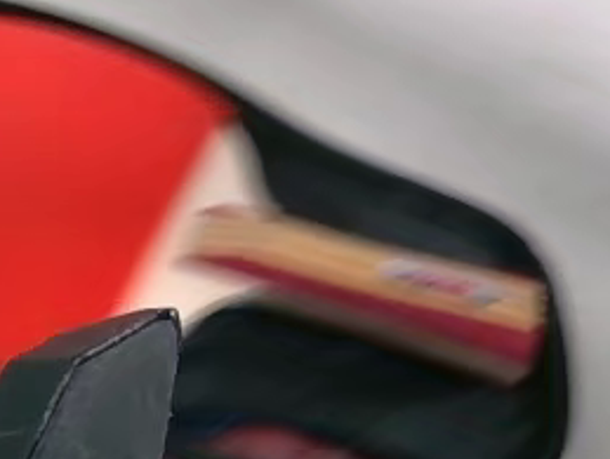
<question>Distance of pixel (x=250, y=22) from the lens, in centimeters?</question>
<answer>That's 35.1 cm.</answer>
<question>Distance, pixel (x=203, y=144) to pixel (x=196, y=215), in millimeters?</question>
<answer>Around 29 mm, point to point.</answer>
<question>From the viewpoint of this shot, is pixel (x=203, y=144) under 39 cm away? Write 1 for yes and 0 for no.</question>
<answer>1</answer>
